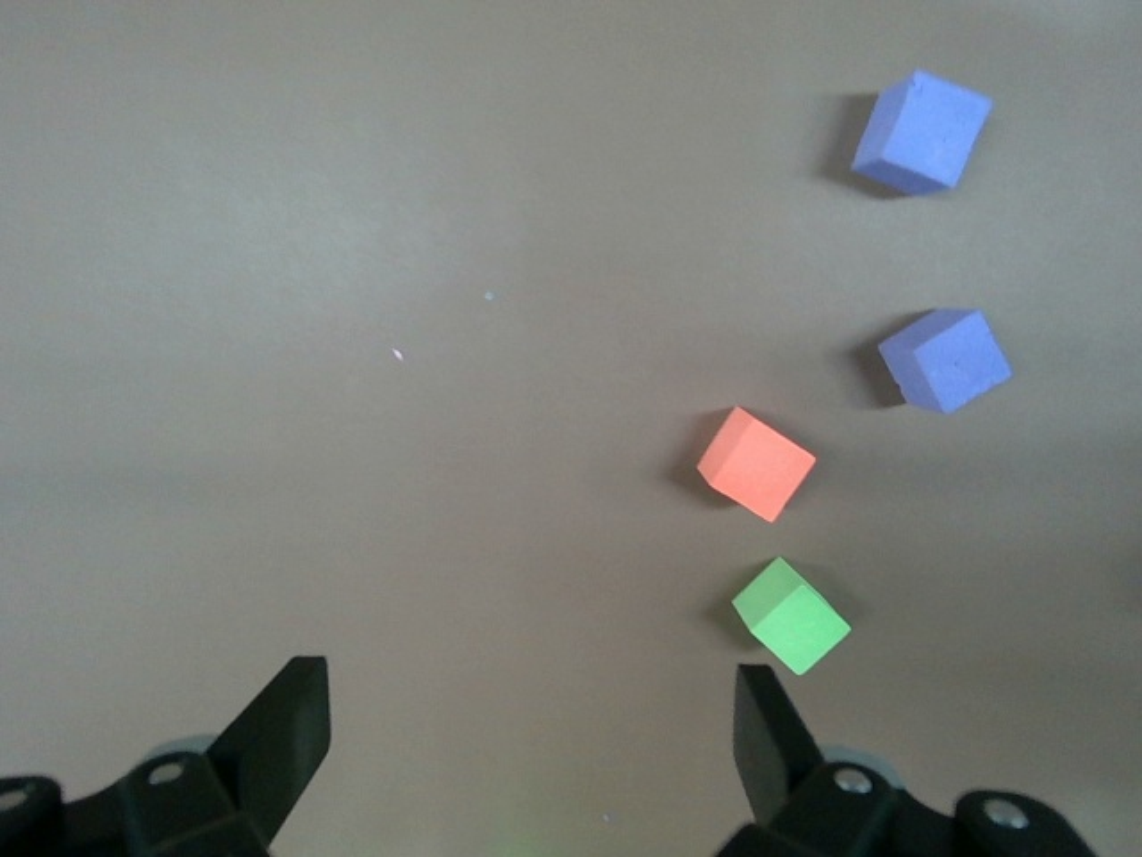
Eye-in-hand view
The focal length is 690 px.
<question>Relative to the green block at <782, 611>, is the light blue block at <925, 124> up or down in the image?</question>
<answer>up</answer>
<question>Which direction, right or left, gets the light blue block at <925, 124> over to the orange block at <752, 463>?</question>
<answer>left</answer>
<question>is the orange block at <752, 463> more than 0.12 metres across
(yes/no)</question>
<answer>no</answer>
